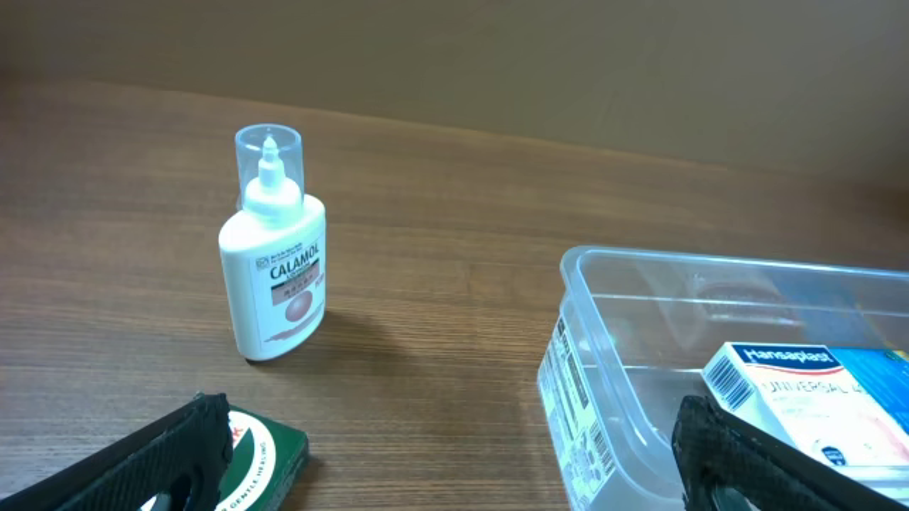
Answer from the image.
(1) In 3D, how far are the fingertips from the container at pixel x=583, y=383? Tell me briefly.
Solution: About 13.9 cm straight-line.
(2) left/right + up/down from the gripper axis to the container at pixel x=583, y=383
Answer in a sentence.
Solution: It's 6.1 cm right and 7.8 cm down in the gripper's frame.
